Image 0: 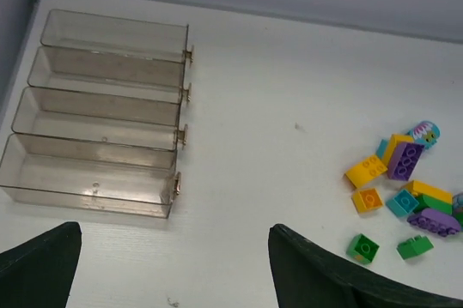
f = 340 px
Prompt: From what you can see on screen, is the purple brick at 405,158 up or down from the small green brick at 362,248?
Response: up

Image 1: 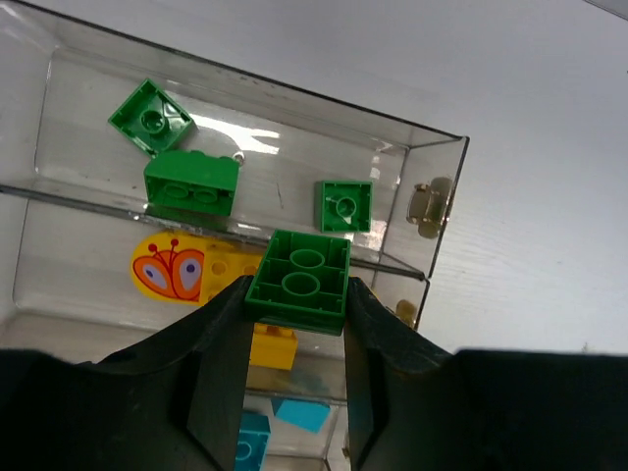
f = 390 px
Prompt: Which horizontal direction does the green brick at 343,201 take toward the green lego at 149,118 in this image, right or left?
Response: left

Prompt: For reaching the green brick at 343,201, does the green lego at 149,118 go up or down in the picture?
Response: down

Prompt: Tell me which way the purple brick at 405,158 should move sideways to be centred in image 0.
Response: left

